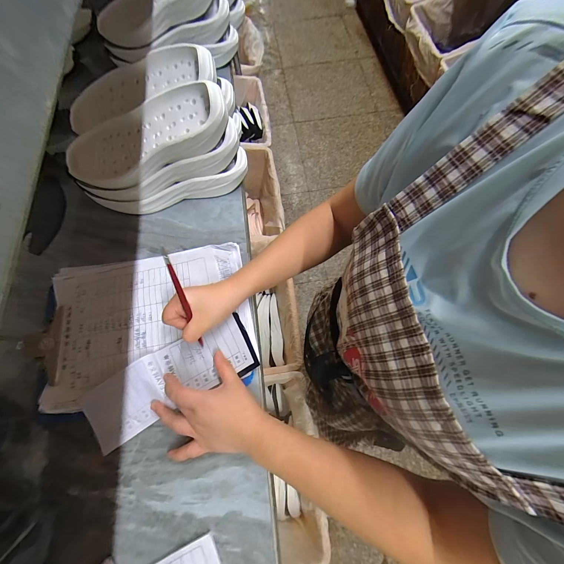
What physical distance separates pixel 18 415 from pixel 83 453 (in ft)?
0.340

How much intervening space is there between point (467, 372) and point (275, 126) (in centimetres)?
210.8

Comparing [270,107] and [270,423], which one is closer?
[270,423]

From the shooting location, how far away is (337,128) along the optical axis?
185.0 centimetres

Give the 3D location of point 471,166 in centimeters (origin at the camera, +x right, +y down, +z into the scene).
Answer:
(13.1, -8.0, 17.6)

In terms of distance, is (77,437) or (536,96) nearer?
(536,96)

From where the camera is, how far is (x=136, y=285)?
1.357 ft

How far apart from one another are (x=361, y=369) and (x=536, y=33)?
273 mm

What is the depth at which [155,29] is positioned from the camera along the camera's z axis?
0.582 m

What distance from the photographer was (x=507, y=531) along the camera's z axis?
0.601 feet

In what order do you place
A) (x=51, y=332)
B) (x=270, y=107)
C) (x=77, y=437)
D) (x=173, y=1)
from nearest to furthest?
(x=77, y=437)
(x=51, y=332)
(x=173, y=1)
(x=270, y=107)

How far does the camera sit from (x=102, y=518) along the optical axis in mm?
317

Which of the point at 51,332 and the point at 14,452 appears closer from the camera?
the point at 14,452

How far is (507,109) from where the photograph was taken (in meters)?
0.164

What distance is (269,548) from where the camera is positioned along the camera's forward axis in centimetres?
30.3

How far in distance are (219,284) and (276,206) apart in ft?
2.383

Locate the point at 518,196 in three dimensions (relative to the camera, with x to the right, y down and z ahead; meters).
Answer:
(0.141, -0.051, 0.152)

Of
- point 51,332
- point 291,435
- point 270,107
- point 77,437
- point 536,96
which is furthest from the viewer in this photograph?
point 270,107

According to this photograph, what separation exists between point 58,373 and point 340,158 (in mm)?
1843

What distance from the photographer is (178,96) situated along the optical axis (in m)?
0.390

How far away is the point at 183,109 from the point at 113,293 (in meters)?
0.310

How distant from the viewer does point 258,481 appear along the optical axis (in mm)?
326

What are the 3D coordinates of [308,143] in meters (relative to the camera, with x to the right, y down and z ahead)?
(0.187, -0.991, 1.828)
